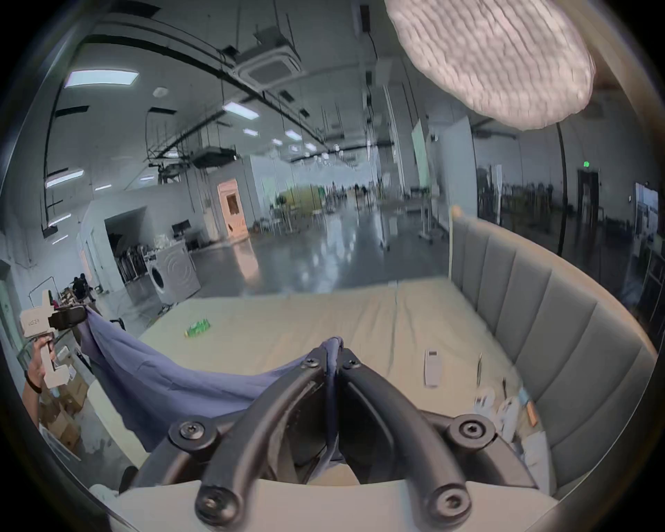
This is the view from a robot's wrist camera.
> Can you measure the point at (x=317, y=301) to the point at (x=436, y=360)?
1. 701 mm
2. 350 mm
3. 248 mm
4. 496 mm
1
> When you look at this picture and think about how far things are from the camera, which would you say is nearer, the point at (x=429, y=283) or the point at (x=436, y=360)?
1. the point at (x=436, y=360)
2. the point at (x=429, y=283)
1
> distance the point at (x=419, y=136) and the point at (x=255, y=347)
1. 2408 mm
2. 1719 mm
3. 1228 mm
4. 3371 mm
4
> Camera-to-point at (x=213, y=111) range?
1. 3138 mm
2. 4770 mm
1
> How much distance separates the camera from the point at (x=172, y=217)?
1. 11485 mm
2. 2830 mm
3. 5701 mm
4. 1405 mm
3
